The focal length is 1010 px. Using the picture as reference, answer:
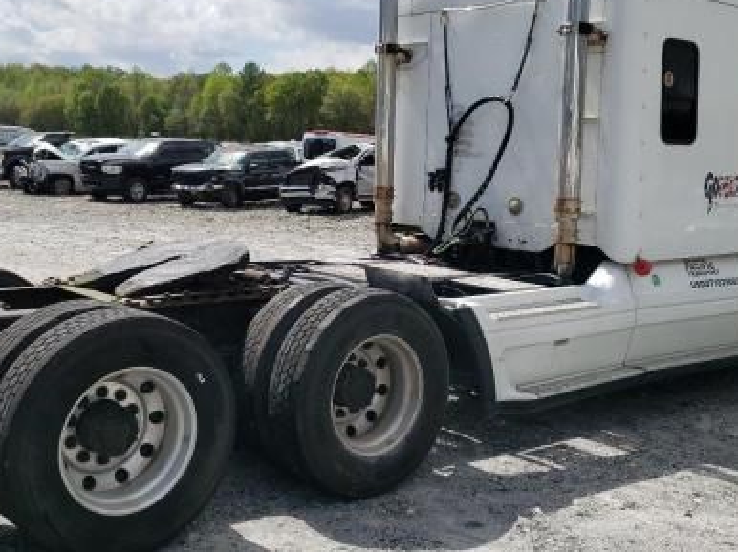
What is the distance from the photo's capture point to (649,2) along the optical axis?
6101 millimetres

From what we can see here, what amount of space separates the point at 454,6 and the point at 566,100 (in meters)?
1.38

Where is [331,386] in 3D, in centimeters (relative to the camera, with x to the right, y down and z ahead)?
(-17, 51, 469)

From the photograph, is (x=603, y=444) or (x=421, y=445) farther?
(x=603, y=444)

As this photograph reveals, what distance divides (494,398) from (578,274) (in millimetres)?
1498

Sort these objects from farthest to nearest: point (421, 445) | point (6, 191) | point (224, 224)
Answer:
point (6, 191)
point (224, 224)
point (421, 445)

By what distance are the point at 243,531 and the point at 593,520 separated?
1.63 meters

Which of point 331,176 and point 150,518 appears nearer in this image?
point 150,518

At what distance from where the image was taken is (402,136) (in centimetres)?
735

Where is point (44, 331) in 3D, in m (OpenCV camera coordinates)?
(-1.31, 0.22, 4.10)

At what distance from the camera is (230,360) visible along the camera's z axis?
5261mm

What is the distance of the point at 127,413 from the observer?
4184 millimetres

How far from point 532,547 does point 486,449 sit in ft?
4.64

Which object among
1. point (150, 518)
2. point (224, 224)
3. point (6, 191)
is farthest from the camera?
point (6, 191)

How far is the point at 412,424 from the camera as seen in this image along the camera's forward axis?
505 centimetres

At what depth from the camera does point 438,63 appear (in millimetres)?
7025

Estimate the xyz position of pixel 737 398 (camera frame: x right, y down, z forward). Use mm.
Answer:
(2616, 865, 7215)

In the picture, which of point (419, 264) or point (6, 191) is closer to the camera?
point (419, 264)

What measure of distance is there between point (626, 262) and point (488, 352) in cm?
135

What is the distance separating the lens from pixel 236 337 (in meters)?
5.47

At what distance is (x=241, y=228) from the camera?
2066cm

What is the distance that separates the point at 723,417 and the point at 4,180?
1217 inches

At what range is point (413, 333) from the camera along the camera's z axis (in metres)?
5.01
